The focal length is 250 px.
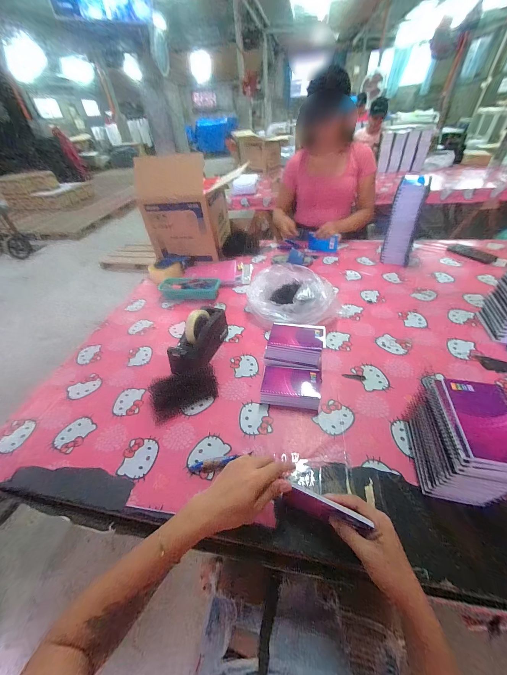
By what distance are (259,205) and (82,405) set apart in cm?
208.1

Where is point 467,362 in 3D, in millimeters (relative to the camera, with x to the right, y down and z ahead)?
(549, 63, 631)

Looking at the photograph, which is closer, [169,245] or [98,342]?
[98,342]

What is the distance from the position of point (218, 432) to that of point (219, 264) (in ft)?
2.510

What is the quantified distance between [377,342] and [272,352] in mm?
320

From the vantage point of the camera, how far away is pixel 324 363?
656 mm

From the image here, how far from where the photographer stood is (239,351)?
0.716 meters

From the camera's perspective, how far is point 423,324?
742mm

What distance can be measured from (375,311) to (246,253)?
68.7 centimetres

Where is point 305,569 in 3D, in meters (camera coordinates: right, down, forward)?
(0.104, 0.467, 0.495)

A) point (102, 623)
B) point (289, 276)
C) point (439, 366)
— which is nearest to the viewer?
point (102, 623)

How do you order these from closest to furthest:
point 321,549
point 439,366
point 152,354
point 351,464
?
point 351,464
point 321,549
point 439,366
point 152,354

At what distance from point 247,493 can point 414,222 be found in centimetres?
106.1

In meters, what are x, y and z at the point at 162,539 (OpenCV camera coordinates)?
(-0.123, 0.274, 0.334)

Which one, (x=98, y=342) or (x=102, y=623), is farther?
(x=98, y=342)

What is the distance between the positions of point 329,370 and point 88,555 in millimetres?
1450

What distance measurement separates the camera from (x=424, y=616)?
29.5 centimetres

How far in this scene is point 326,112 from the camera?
3.471ft

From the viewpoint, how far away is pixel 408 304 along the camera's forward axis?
2.710 ft

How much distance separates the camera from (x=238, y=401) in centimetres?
59.1

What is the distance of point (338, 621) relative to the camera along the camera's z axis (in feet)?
1.467

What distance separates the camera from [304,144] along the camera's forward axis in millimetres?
1164

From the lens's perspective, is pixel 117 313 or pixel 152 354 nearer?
pixel 152 354
